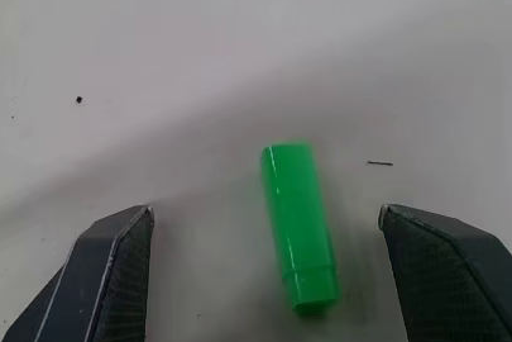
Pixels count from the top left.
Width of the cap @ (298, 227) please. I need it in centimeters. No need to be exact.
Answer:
1 centimeter
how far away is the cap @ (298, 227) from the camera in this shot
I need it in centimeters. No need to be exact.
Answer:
10 centimeters
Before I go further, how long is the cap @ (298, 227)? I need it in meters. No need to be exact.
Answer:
0.04 meters
